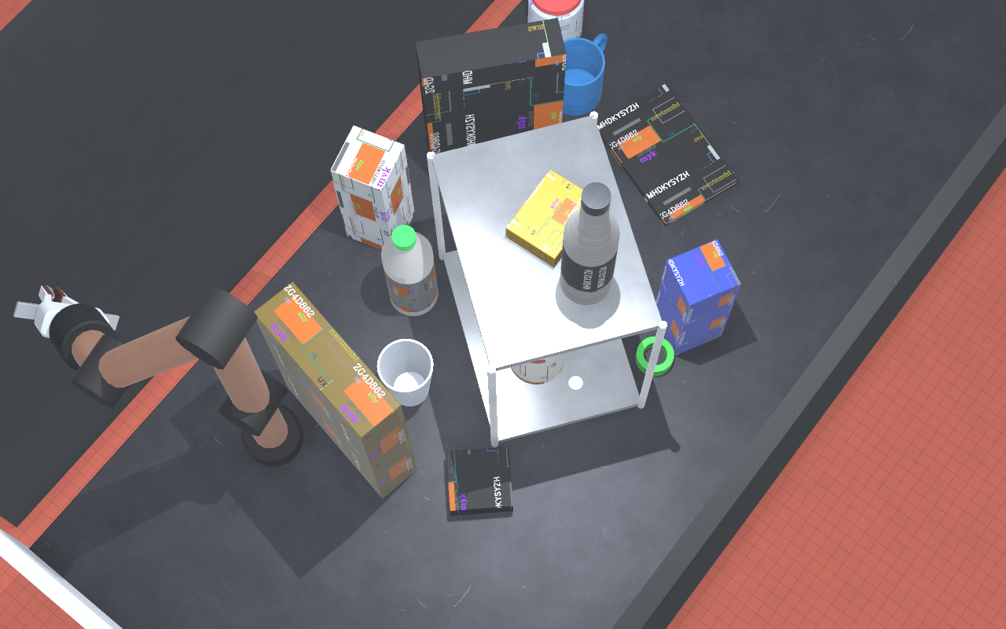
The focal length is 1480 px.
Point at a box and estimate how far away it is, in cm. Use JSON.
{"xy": [491, 83], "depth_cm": 187.6}
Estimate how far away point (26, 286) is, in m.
2.25
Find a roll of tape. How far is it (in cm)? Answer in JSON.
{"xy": [665, 349], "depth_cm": 199.6}
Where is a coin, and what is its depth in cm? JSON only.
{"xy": [575, 383], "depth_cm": 198.3}
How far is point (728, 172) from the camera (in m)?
2.09
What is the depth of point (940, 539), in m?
2.73
